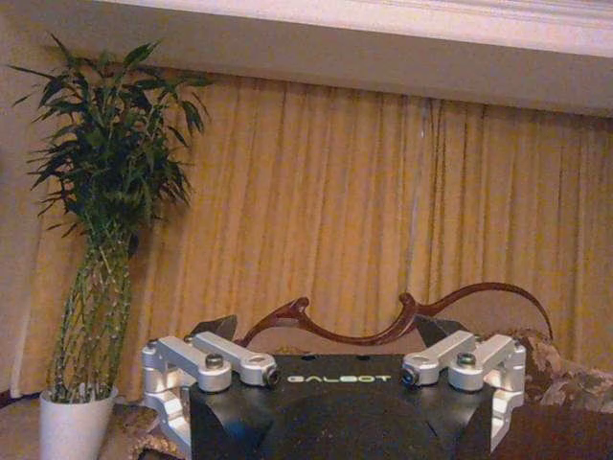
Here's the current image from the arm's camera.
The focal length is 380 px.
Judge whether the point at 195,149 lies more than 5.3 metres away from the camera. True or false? False
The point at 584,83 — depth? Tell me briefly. Maybe 2.17 metres.
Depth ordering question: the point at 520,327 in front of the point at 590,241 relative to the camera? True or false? True
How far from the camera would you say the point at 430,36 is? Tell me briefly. About 1.88 metres from the camera.
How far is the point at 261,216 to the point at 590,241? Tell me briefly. 2.33 metres
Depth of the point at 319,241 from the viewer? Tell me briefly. Its depth is about 2.58 metres.
